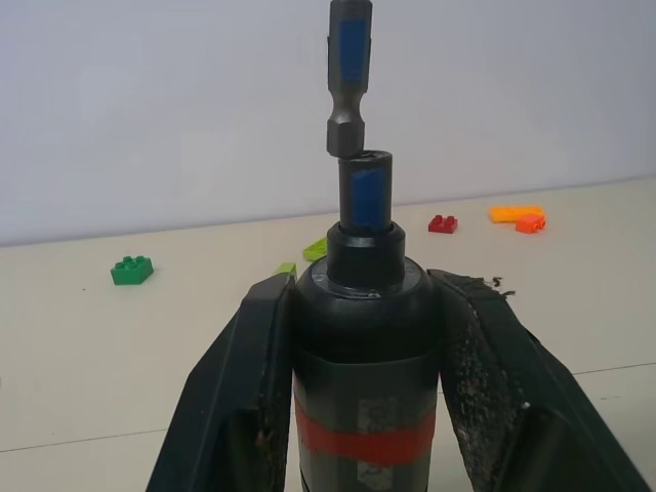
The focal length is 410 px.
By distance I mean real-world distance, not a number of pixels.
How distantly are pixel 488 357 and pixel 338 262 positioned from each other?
0.110 feet

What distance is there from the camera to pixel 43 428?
28.4cm

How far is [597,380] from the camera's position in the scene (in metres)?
0.286

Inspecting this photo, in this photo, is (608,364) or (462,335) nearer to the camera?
(462,335)

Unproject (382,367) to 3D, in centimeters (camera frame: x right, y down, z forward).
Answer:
(1.1, 2.3, 7.9)

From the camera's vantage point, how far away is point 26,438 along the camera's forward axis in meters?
0.278

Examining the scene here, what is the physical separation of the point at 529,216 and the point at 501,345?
52.7cm

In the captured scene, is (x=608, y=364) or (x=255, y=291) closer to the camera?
(x=255, y=291)

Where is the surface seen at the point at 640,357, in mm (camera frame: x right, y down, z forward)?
(240, 85, 307)

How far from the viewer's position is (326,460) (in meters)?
0.090

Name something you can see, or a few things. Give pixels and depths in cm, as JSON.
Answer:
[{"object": "electric screwdriver", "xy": [363, 339], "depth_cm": 7.8}]

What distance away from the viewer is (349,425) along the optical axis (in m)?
0.084

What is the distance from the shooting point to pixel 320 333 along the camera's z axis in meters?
0.080

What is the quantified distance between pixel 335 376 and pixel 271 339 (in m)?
0.019

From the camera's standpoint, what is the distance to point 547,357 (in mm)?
64

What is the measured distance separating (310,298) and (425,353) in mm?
26

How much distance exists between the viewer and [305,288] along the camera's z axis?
8.6 cm

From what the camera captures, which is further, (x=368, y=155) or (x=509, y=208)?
(x=509, y=208)
